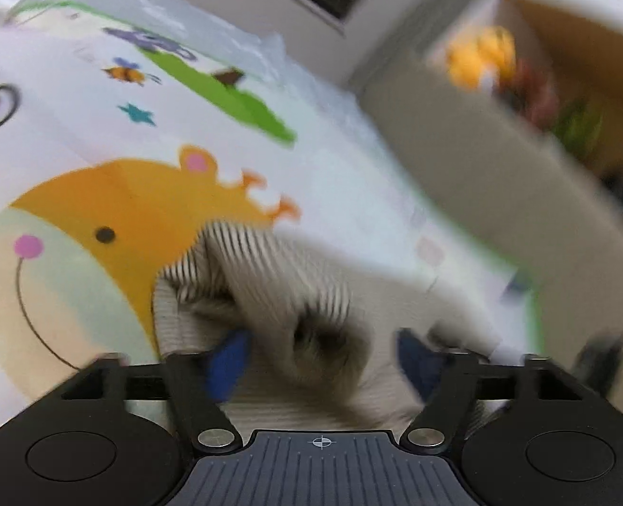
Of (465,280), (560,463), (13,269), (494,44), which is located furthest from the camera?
(494,44)

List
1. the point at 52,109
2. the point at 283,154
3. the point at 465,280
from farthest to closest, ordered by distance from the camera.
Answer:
the point at 465,280 > the point at 283,154 > the point at 52,109

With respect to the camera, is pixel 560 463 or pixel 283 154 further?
pixel 283 154

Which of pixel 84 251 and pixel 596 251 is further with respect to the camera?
pixel 596 251

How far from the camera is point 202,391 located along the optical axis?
0.08 metres

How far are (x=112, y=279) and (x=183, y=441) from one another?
5.82 inches

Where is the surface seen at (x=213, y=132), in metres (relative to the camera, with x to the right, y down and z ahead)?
(-0.112, -0.138, 0.383)

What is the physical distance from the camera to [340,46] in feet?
6.29

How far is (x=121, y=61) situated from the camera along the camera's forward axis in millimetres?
362

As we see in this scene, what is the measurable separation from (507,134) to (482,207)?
210mm

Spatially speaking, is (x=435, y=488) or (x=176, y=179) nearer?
(x=435, y=488)

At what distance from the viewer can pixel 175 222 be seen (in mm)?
242

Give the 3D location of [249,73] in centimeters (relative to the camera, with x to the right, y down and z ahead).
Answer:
(-12.9, -36.9, 66.6)

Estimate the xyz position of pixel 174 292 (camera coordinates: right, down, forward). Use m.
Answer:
(-0.072, 0.021, 0.180)

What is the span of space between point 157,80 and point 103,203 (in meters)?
0.26

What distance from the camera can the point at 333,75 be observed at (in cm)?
202.2

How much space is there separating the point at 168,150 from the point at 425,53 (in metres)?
1.42

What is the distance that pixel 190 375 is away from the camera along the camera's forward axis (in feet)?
0.28

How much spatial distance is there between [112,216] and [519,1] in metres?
1.67

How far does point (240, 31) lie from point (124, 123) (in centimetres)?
96.4

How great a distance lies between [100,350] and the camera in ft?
0.49

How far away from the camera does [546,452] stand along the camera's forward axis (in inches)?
1.92

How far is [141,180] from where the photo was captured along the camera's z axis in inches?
9.65
